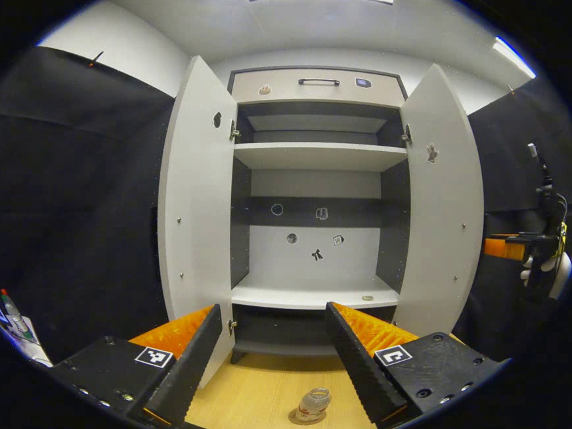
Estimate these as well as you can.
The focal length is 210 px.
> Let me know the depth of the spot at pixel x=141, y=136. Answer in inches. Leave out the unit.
29.5
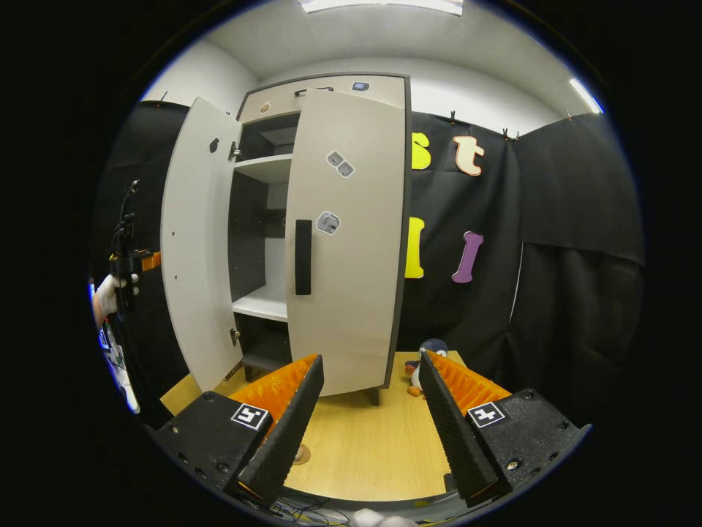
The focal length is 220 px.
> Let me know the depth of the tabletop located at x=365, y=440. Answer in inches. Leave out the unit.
15.6
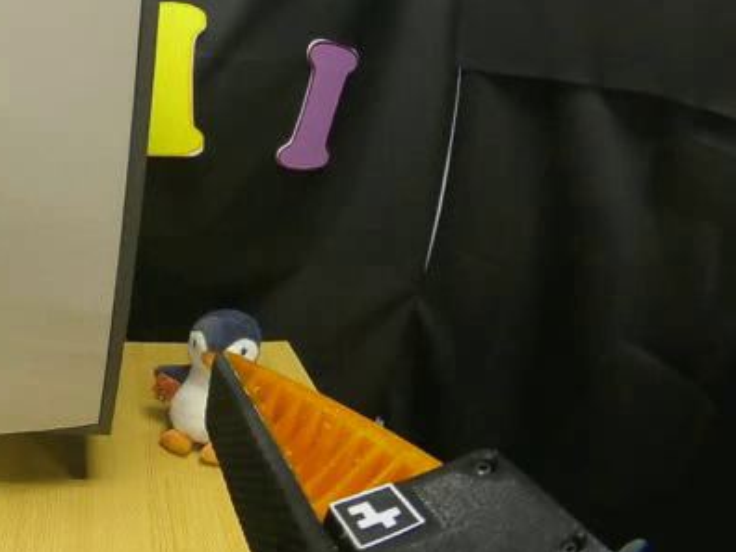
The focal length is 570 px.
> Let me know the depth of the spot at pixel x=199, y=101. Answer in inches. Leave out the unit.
37.7
